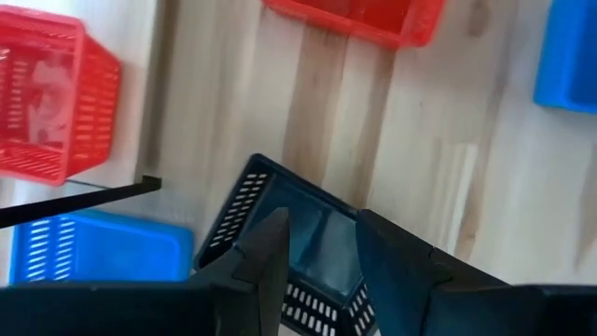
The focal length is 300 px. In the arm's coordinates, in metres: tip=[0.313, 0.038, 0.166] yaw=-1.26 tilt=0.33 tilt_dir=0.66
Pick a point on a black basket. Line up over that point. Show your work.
Black basket: at (326, 308)
Going straight down, the gripper lands at: (334, 183)
Error right in the picture ≈ -0.007 m
Error up in the picture ≈ -0.120 m
Picture right, in the arm's axes = (cos(yaw), sin(yaw)) = (cos(-1.26), sin(-1.26)) = (0.306, -0.952)
Picture up, in the arm's axes = (-sin(yaw), cos(yaw)) = (0.952, 0.306)
Move = error right × picture right + error up × picture up = -0.007 × (0.306, -0.952) + (-0.120) × (0.952, 0.306) = (-0.116, -0.030) m
Goal = tip + move = (0.313, 0.038) + (-0.116, -0.030) = (0.197, 0.008) m
Length of the move = √((-0.116)² + (-0.030)²) = 0.120 m
Lined up before the move (within 0.02 m)? 0.120 ≥ 0.02, so no
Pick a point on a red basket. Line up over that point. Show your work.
Red basket: at (59, 69)
Going straight down, the gripper lands at: (334, 183)
Error right in the picture ≈ -0.242 m
Error up in the picture ≈ 0.104 m
Picture right, in the arm's axes = (cos(yaw), sin(yaw)) = (cos(-1.26), sin(-1.26)) = (0.306, -0.952)
Picture up, in the arm's axes = (-sin(yaw), cos(yaw)) = (0.952, 0.306)
Move = error right × picture right + error up × picture up = -0.242 × (0.306, -0.952) + 0.104 × (0.952, 0.306) = (0.025, 0.262) m
Goal = tip + move = (0.313, 0.038) + (0.025, 0.262) = (0.338, 0.300) m
Length of the move = √(0.025² + 0.262²) = 0.263 m
Lined up before the move (within 0.02 m)? 0.263 ≥ 0.02, so no
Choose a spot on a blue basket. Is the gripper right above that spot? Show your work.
Blue basket: at (88, 245)
Going straight down, the gripper lands at: (334, 183)
Error right in the picture ≈ -0.261 m
Error up in the picture ≈ -0.067 m
Picture right, in the arm's axes = (cos(yaw), sin(yaw)) = (cos(-1.26), sin(-1.26)) = (0.306, -0.952)
Picture up, in the arm's axes = (-sin(yaw), cos(yaw)) = (0.952, 0.306)
Move = error right × picture right + error up × picture up = -0.261 × (0.306, -0.952) + (-0.067) × (0.952, 0.306) = (-0.144, 0.228) m
Goal = tip + move = (0.313, 0.038) + (-0.144, 0.228) = (0.169, 0.266) m
Length of the move = √((-0.144)² + 0.228²) = 0.270 m
Lined up (within 0.02 m)? 0.270 ≥ 0.02, so no
